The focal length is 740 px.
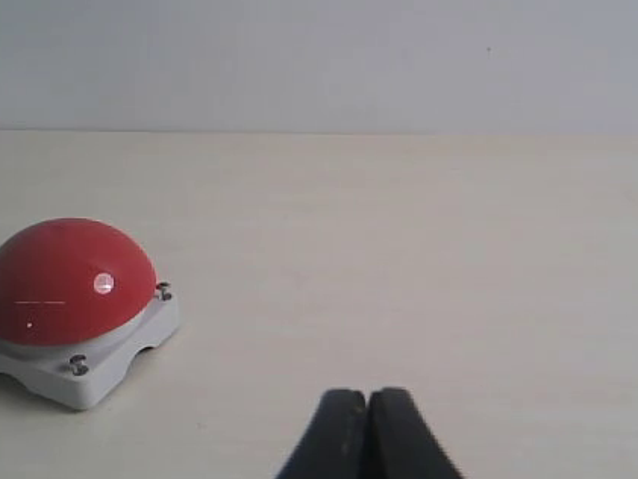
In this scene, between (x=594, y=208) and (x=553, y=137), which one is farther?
(x=553, y=137)

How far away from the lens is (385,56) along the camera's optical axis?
62.7 cm

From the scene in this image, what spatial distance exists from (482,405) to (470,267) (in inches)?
4.97

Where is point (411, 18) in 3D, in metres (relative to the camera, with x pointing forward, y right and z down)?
(0.606, 0.075, -0.180)

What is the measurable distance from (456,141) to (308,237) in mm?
196

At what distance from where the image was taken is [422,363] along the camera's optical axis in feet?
1.34

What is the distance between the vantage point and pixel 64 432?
0.38 m

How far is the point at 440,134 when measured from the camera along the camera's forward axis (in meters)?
0.66

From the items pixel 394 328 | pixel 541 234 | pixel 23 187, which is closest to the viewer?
pixel 394 328

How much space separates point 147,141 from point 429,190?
258 mm

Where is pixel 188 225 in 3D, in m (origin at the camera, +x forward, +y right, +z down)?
(0.545, -0.094, -0.010)

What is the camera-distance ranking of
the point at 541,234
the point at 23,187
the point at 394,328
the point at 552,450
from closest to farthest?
1. the point at 552,450
2. the point at 394,328
3. the point at 541,234
4. the point at 23,187

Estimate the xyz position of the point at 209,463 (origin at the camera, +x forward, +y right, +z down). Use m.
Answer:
(0.356, -0.051, 0.105)

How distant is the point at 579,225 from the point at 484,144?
14.6 centimetres

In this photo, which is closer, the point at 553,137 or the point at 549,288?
the point at 549,288

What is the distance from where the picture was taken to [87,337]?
372 mm

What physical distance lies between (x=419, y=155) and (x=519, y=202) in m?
0.11

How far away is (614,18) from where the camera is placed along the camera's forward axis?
0.59 m

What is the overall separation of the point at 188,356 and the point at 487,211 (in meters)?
0.25

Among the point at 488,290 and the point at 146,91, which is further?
the point at 146,91

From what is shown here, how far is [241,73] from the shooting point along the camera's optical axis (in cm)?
64.9

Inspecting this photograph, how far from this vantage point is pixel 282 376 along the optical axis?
40.5 cm

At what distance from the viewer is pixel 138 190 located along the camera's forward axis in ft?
1.94
